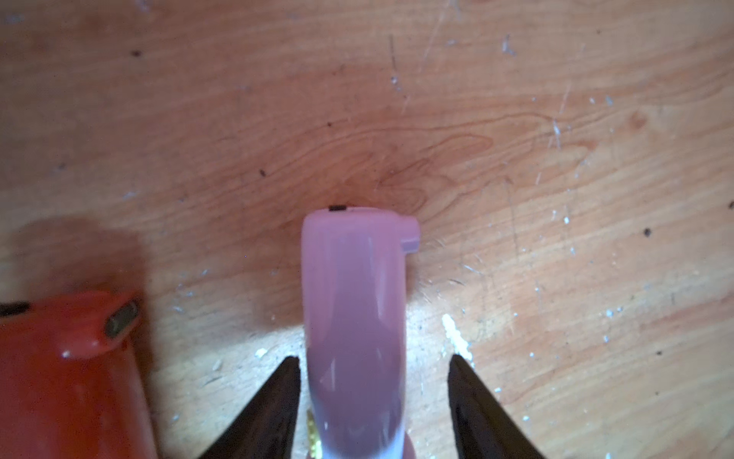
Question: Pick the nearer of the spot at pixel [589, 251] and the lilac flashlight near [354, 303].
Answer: lilac flashlight near [354, 303]

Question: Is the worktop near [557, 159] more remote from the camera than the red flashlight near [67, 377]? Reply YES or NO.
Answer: YES

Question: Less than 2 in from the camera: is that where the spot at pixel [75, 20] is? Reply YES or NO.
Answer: NO

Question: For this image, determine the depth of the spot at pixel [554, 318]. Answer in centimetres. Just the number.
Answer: 14

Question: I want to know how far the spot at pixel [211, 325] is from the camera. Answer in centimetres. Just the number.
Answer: 10

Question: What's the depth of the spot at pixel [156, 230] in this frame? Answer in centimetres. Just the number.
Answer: 10

